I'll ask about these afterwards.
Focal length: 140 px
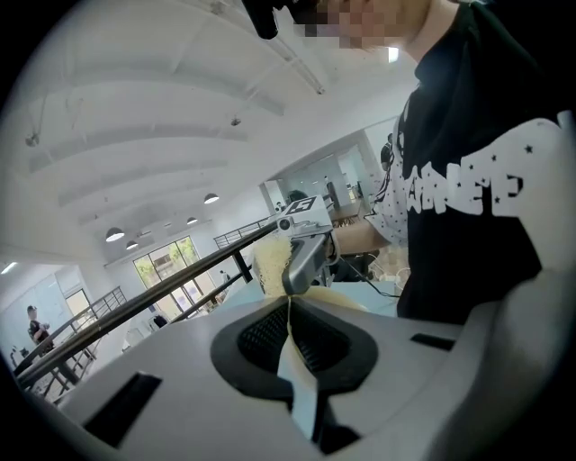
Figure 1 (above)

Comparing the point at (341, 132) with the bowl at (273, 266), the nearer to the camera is the bowl at (273, 266).
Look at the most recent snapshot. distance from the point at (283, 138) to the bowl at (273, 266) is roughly 14.3 ft
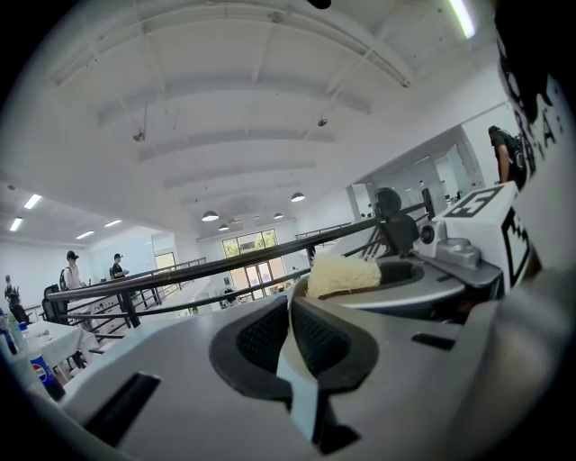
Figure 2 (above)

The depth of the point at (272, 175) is 16.3 ft.
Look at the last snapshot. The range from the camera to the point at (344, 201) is 15.3 ft.
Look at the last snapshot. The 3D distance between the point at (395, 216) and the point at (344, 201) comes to 14.2 ft.
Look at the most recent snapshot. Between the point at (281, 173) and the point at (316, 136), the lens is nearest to the point at (316, 136).
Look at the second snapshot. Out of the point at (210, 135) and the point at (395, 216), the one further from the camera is the point at (210, 135).
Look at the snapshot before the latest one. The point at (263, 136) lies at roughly 12.2 ft from the camera.
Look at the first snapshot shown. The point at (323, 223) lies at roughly 0.7 ft from the camera.
